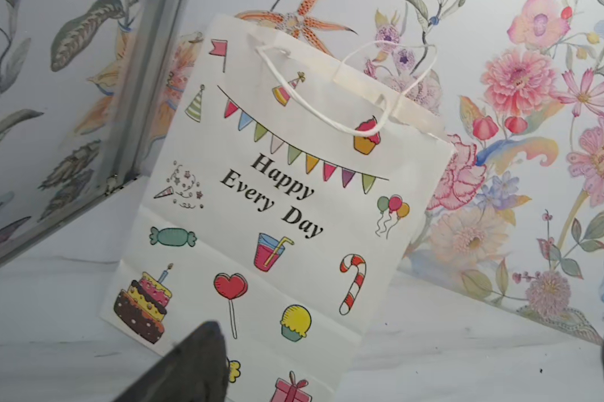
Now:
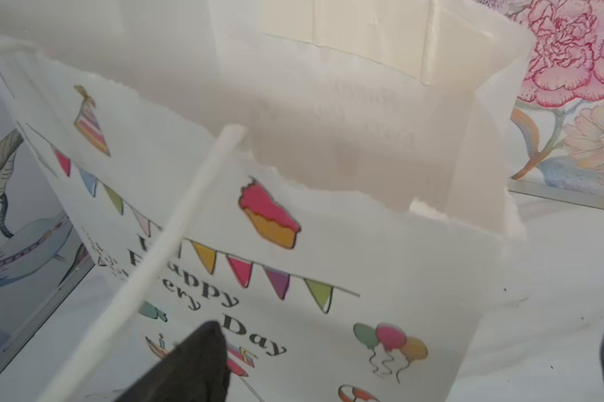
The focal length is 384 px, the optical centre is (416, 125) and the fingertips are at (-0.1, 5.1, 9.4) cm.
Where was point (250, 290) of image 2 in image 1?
[327, 183]
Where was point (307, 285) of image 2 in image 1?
[362, 177]
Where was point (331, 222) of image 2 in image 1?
[395, 138]
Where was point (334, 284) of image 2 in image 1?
[377, 175]
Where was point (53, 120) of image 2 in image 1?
[252, 85]
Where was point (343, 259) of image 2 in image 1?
[391, 158]
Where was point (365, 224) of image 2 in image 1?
[408, 143]
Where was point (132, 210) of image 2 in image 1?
[272, 137]
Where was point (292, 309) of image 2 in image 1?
[346, 194]
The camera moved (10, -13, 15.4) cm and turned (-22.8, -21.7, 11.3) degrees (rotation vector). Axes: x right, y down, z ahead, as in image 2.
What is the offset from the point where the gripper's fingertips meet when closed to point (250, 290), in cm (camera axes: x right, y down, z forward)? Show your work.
Same point in image 1: (327, 183)
Lens distortion: small
Corrected for the turn = (327, 183) rotated by (22.8, 21.7, -11.3) degrees = (473, 29)
Shift in y = 29 - 290 = -261 px
Pixels from centre = 29 - 125 = -96 px
Depth = (focal length * move down - pixels from centre * move ahead) / shift = (384 * (-13) - (-96) * 15.4) / (-261) = (-4992 - (-1478.4)) / (-261) = -3513.6 / (-261) = 13.5 cm
Right of the camera ~ -5.8 cm
Down from the camera ~ 5.4 cm
From the fingertips = (right, down, depth) - fingertips = (-5.8, 5.4, 13.5) - (-0.1, 5.1, 9.4) = (-5.7, 0.3, 4.1) cm
Between the fingers? no
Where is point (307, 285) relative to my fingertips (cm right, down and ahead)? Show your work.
Same point in image 1: (362, 177)
Lens distortion: small
Corrected for the turn = (362, 177) rotated by (22.8, 21.7, -11.3) degrees = (507, 15)
Shift in y = 15 - 285 = -270 px
Pixels from centre = 15 - 125 = -110 px
Depth = (focal length * move down - pixels from centre * move ahead) / shift = (384 * (-13) - (-110) * 15.4) / (-270) = (-4992 - (-1694)) / (-270) = -3298 / (-270) = 12.2 cm
Right of the camera ~ -3.5 cm
Down from the camera ~ 4.8 cm
From the fingertips = (right, down, depth) - fingertips = (-3.5, 4.8, 12.2) - (-0.1, 5.1, 9.4) = (-3.4, -0.3, 2.8) cm
Between the fingers? no
